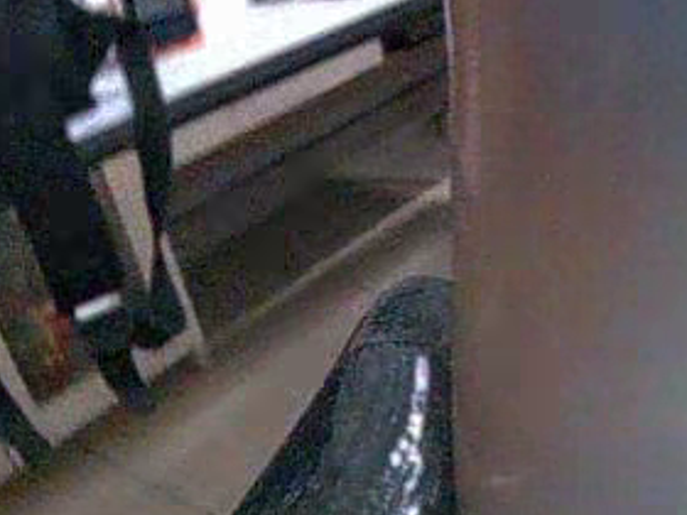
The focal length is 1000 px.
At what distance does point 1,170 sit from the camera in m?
0.538

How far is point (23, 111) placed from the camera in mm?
537

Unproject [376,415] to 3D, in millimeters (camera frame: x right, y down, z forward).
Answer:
(2, 11, 68)

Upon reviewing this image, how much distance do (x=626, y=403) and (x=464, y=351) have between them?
0.035 ft

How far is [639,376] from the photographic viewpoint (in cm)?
5.3

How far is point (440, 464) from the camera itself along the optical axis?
6.5 centimetres

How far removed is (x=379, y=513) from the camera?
0.202 ft

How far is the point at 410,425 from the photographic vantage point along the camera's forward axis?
0.220ft

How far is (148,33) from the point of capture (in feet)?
2.644

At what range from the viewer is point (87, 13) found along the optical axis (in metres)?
0.682

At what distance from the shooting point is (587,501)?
0.057 m

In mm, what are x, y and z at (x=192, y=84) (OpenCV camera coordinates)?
(-101, -119, 714)

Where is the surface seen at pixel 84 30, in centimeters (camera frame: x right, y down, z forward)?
(-16.5, -14.7, 67.9)
